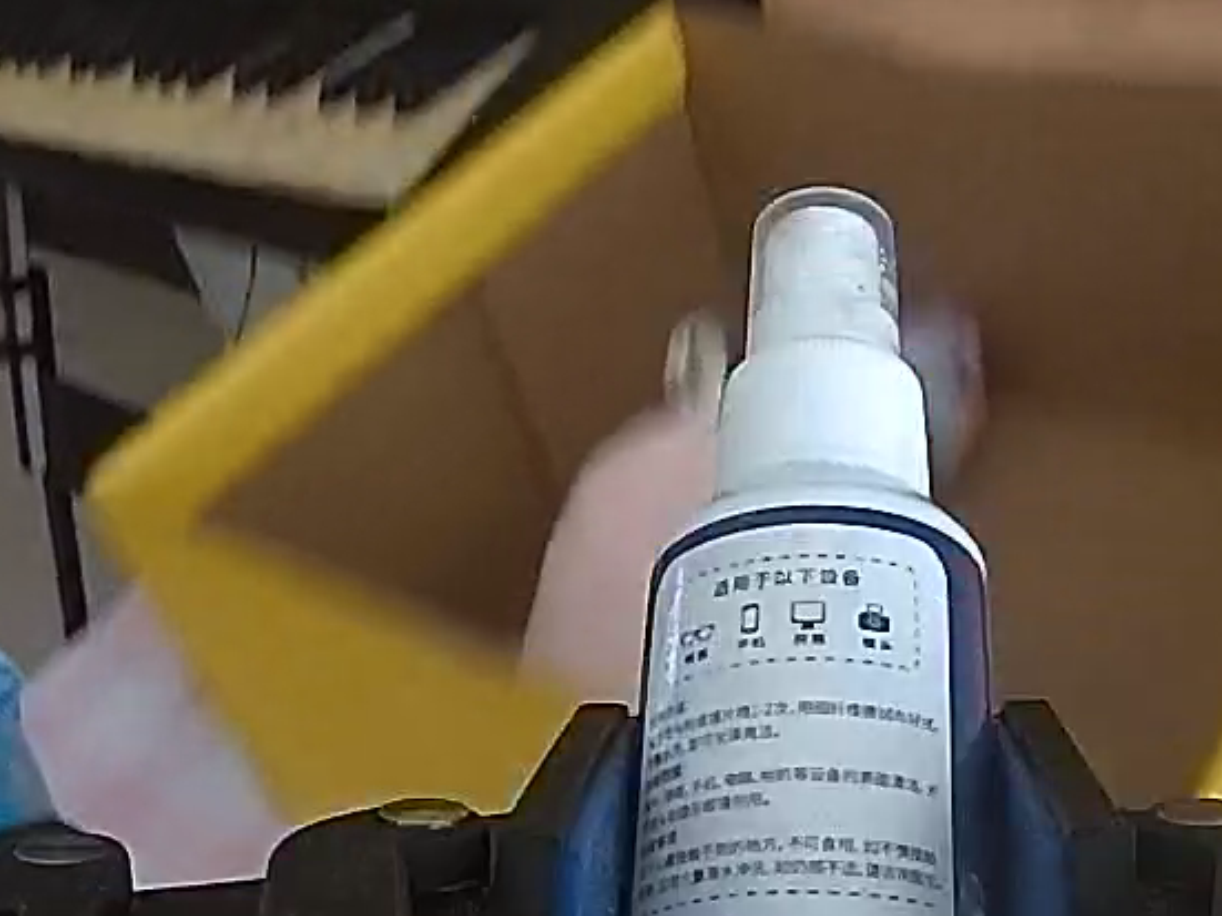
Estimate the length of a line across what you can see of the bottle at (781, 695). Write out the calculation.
True span ≈ 2.9 cm
Edge pixels: (637, 695), (990, 695)
Span in the image = 990 - 637 = 353 px
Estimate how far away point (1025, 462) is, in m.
0.438
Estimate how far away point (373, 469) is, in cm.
37.9
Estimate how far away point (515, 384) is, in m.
0.418
